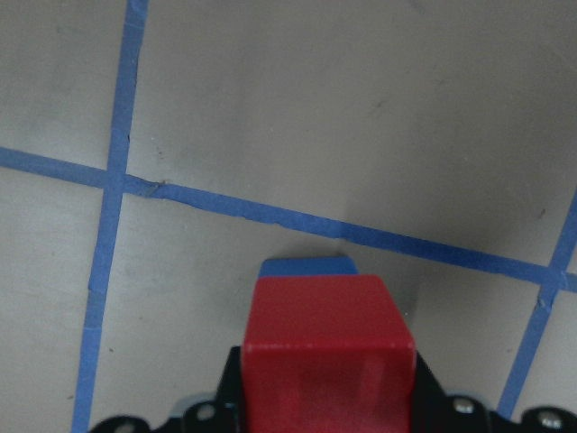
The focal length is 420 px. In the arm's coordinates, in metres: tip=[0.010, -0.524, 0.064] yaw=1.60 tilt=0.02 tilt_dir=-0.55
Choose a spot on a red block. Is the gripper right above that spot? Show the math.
Red block: pixel (329, 358)
Spot straight below the gripper: (321, 367)
Offset right in the image ≈ 0.001 m
Offset up in the image ≈ 0.016 m
Image right, in the arm's axes = (cos(yaw), sin(yaw)) = (cos(1.60), sin(1.60)) = (-0.029, 1.000)
Image up, in the arm's axes = (-sin(yaw), cos(yaw)) = (-1.000, -0.029)
Move = offset right × image right + offset up × image up = 0.001 × (-0.029, 1.000) + 0.016 × (-1.000, -0.029) = (-0.016, 0.001) m
Target = tip + move = (0.010, -0.524) + (-0.016, 0.001) = (-0.006, -0.523) m
Length of the move = √((-0.016)² + 0.001²) = 0.016 m
Lined up (within 0.02 m)? 0.016 < 0.02, so yes
